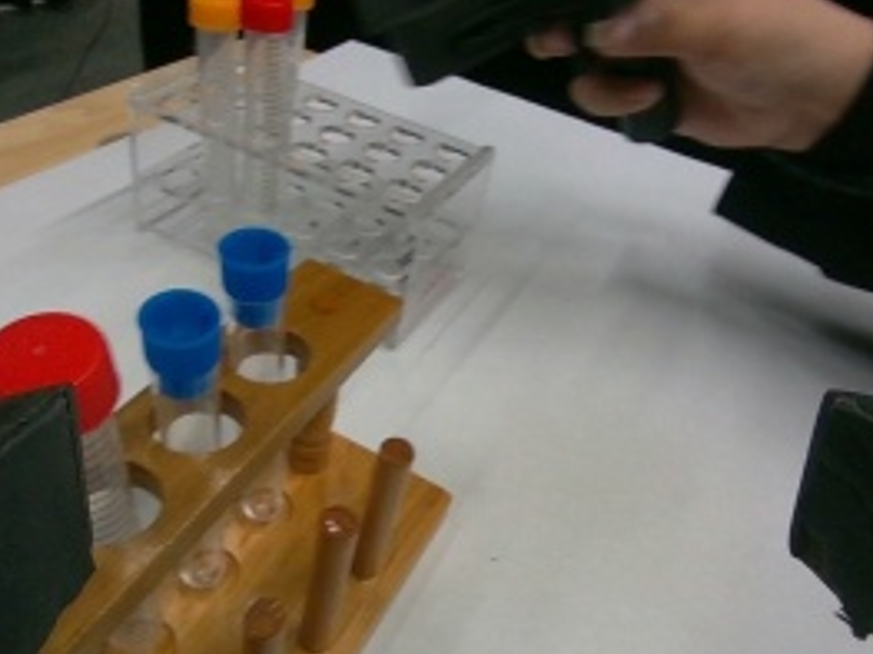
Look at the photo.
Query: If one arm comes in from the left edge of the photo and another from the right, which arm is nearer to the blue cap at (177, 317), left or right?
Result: left
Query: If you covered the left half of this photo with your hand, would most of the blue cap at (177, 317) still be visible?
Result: no
